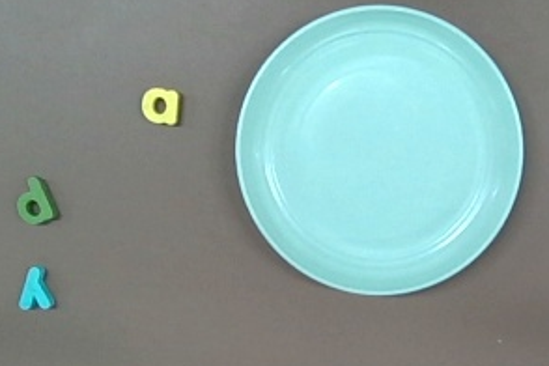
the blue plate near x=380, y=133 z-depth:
513 mm
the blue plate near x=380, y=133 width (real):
198 mm
